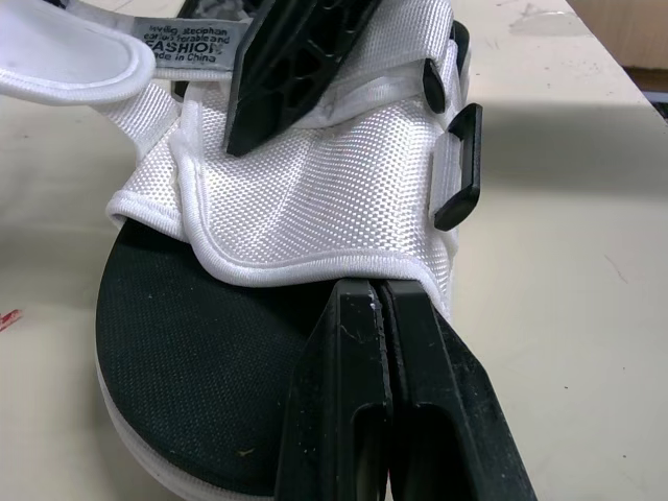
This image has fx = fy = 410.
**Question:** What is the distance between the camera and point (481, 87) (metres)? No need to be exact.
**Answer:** About 0.25 metres.

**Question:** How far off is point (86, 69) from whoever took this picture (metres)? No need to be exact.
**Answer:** About 0.11 metres.

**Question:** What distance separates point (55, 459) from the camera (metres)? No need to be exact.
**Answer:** About 0.10 metres.

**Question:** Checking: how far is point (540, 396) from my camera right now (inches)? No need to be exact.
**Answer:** About 4 inches.

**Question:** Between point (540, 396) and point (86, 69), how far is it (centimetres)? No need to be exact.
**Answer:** About 15 centimetres.

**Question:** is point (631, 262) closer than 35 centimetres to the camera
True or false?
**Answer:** True.

